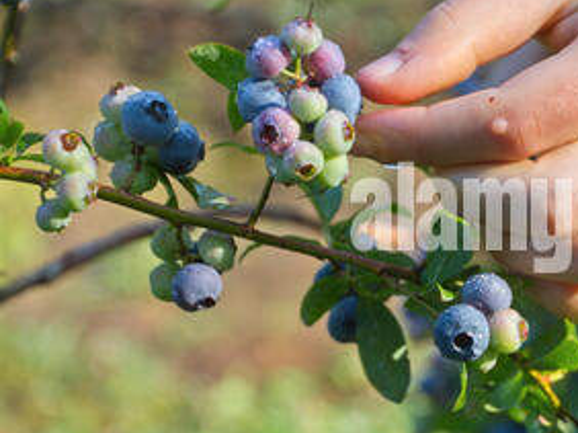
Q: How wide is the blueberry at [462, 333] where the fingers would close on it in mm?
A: 14 mm.
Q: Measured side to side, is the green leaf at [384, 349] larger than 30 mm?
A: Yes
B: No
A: B
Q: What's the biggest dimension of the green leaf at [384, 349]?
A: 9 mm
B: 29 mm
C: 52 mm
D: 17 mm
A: B
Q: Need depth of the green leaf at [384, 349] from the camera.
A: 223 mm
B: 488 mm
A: B
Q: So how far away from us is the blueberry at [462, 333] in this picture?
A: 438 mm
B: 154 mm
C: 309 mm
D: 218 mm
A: A
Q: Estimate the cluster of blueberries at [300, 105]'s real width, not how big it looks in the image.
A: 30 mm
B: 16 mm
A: A
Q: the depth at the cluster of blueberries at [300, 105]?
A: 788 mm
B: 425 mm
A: B
